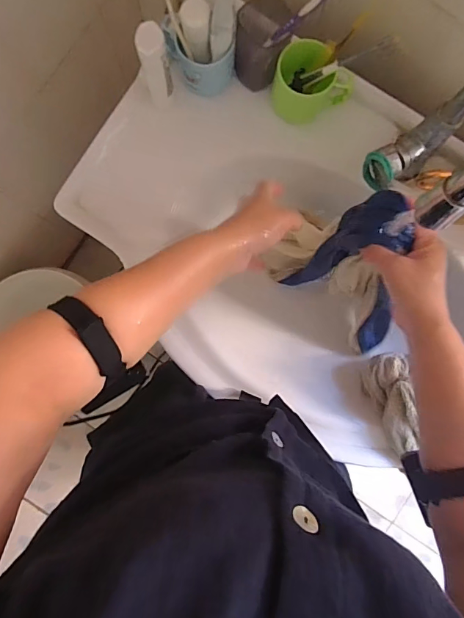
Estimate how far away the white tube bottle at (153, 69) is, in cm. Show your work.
Opposite edges: (144, 21), (164, 105)
Real span ~ 11.4 cm
Span in pixels = sqrt((164 - 144)**2 + (105 - 21)**2) = 86 px
Focal length ~ 410 px
Depth = focal length * real span / span in pixels = 410 * 11.4 / 86 = 54.3 cm
